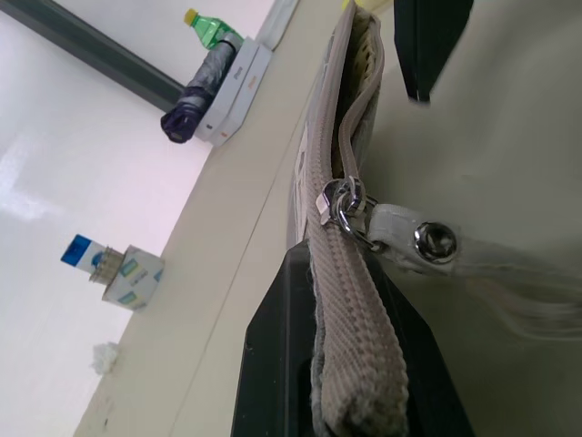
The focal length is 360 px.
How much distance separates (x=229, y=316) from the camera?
26.8cm

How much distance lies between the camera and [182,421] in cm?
25.0

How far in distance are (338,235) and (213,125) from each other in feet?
1.740

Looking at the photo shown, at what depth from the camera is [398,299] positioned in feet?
0.216

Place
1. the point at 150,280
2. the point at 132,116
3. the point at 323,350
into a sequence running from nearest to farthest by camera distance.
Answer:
the point at 323,350 → the point at 150,280 → the point at 132,116

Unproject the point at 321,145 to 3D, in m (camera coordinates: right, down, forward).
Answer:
(0.008, -0.020, 0.094)

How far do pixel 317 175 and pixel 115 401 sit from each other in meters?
0.458

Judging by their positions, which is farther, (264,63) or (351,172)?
(264,63)

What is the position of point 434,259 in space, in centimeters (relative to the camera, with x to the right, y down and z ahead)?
(2.7, 0.7, 6.7)

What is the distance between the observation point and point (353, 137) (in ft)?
0.350

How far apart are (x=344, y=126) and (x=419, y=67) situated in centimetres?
3.0

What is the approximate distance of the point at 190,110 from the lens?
557 mm

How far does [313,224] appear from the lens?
0.075m

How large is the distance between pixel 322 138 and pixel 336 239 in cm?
3.6

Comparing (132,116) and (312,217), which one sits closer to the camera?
(312,217)

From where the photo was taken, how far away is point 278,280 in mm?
72

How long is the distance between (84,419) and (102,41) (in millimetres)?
788

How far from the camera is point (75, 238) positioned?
1.670ft

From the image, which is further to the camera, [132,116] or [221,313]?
[132,116]

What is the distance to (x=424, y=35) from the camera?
108mm

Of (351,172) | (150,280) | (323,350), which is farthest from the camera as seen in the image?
(150,280)

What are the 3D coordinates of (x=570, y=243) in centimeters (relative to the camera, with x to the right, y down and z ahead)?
(6.7, 0.5, 8.5)
